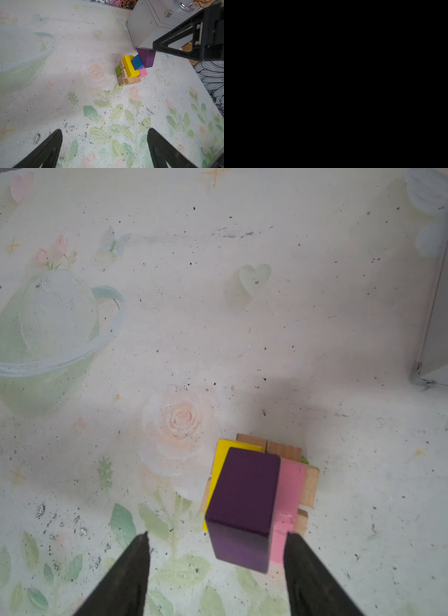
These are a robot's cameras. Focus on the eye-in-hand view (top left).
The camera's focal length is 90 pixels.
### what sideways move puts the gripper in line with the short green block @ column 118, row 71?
right by 45 mm

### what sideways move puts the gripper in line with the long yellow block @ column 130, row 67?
right by 71 mm

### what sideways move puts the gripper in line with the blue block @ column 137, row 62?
right by 87 mm

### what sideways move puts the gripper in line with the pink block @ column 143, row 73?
right by 112 mm

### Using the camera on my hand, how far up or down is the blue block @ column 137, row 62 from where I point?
up by 15 mm

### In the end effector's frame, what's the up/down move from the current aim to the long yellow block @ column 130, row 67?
up by 2 mm

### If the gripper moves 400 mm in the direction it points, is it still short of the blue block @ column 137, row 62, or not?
no

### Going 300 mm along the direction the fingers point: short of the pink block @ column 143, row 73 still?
no

